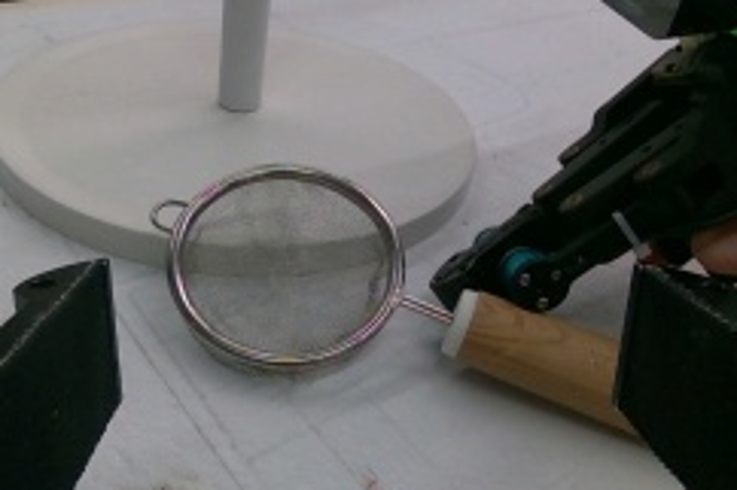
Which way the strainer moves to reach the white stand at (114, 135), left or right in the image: left.
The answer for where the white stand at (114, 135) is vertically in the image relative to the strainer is up.
